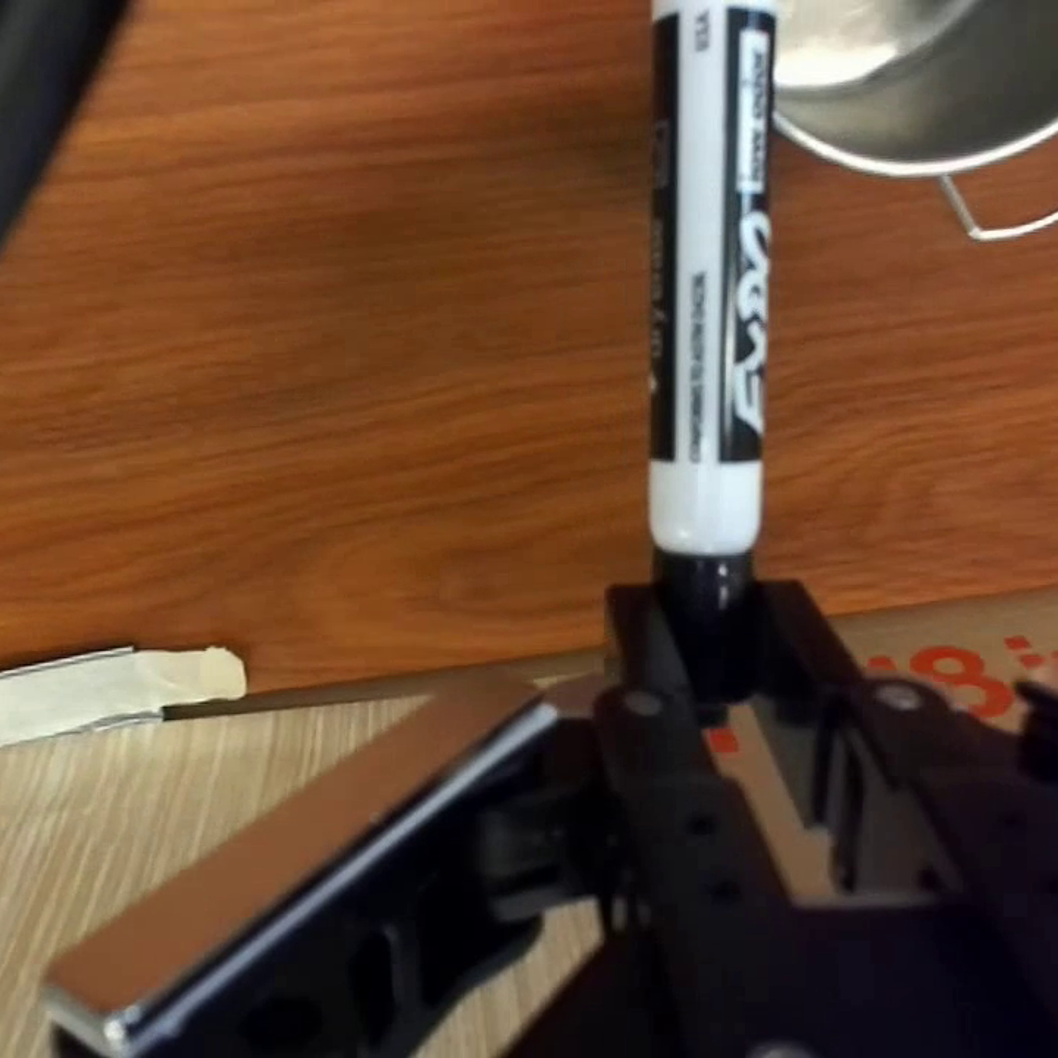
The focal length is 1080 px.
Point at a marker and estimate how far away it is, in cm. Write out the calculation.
Position in the image: (719, 438)
Edge pixels: (651, 309), (765, 310)
Size in pixels = √((765 - 651)² + (310 - 309)²) = 114 px
True size ≈ 1.6 cm
Distance = focal length · true size / size in pixels = 1080 · 1.6 / 114 = 15.2 cm
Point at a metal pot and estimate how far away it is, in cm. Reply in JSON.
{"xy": [927, 85], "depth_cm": 22.4}
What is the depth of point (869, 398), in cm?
29.5
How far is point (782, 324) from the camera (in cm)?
28.1
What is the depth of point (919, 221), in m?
0.27
